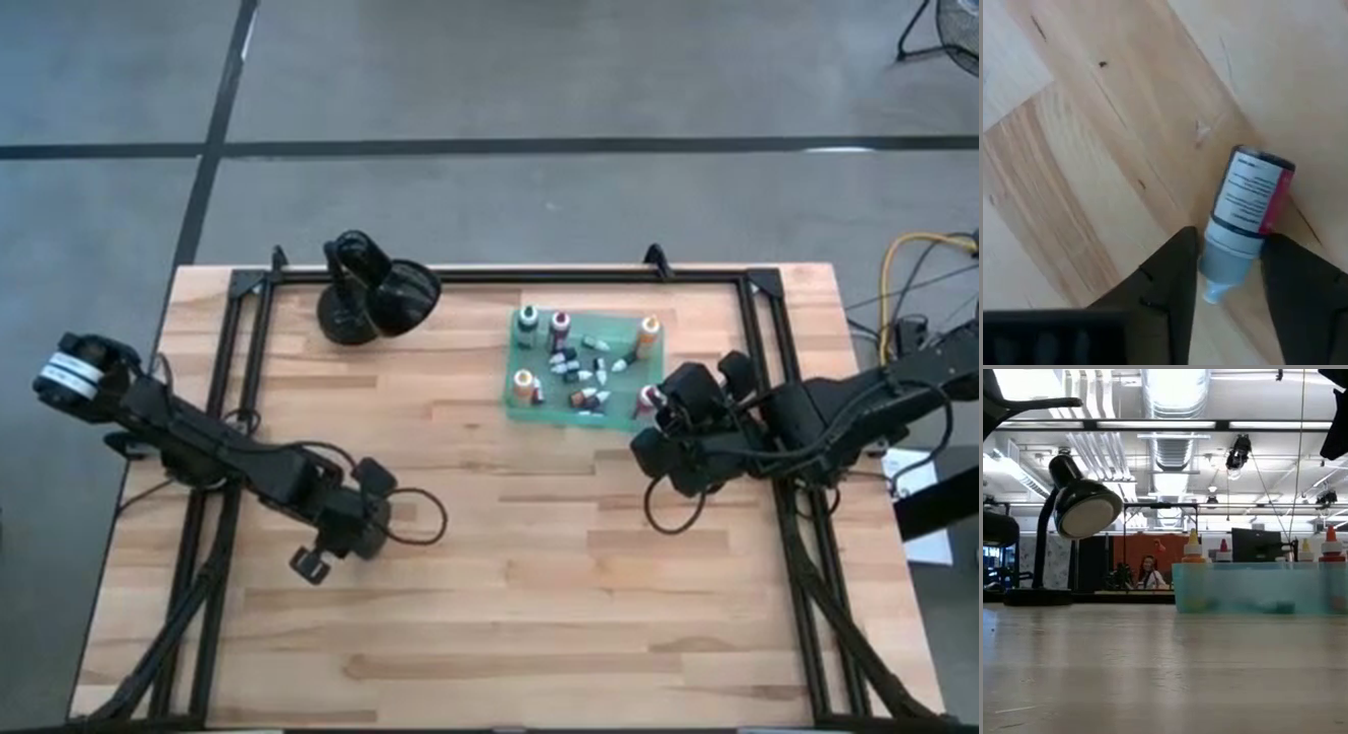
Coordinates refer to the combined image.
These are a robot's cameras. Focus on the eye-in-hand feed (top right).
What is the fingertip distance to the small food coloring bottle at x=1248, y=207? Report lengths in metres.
0.025 metres away.
